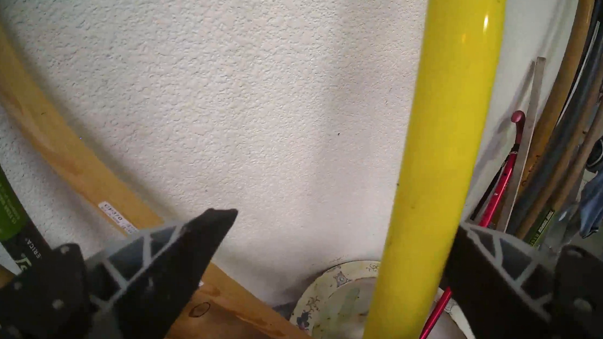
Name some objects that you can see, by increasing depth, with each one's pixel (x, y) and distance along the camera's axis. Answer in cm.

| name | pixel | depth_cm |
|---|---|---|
| flat wooden stick | [508, 204] | 51.1 |
| wooden handle | [518, 117] | 51.2 |

